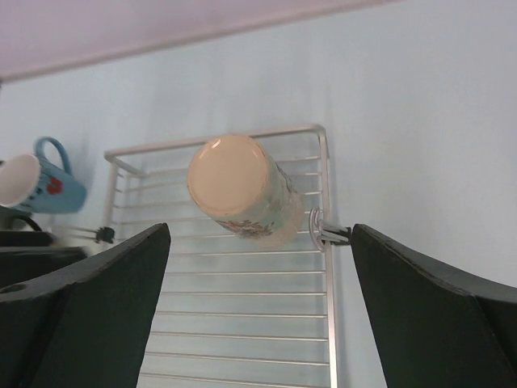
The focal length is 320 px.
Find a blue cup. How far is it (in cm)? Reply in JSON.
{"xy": [35, 186], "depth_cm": 43.0}
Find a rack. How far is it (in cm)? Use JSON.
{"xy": [245, 317], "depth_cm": 40.6}
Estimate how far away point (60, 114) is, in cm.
60.8
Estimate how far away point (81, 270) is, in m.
0.092
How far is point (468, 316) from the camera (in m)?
0.064
